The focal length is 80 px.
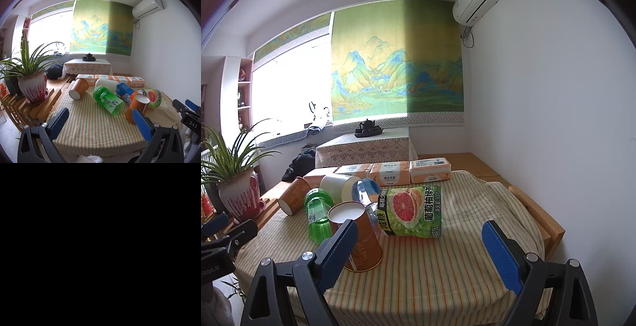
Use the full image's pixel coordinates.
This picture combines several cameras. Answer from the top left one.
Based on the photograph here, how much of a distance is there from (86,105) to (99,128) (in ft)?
0.387

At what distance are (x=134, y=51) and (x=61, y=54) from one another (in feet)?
5.821

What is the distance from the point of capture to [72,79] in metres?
1.424

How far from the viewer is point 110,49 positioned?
1.665m

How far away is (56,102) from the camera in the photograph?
1.137 ft

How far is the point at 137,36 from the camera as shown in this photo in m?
1.448

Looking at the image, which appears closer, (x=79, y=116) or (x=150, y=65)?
(x=79, y=116)

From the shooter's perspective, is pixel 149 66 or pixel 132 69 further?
pixel 132 69

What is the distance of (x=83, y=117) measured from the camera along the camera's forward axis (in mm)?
237

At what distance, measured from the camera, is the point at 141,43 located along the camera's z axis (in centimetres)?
134.4

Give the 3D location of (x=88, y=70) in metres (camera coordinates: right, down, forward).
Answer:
(-0.195, -0.216, 1.130)

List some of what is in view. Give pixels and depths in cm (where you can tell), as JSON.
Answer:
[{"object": "green bottle", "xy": [108, 100], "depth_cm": 25.3}, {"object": "orange paper cup", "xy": [136, 107]}, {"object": "blue bottle", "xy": [125, 90], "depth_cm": 31.7}, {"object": "potted plant", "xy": [31, 85]}, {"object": "white roll", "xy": [106, 82], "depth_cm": 35.3}, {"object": "table", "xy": [87, 125], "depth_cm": 21.1}]

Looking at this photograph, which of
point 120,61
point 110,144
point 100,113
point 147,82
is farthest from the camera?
point 120,61

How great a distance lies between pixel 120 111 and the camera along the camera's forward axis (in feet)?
0.924

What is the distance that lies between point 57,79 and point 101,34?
1.357 metres

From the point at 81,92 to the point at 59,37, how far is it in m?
1.952

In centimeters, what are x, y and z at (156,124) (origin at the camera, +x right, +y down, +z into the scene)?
(6.2, 4.4, 6.2)

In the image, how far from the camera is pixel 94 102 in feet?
1.035
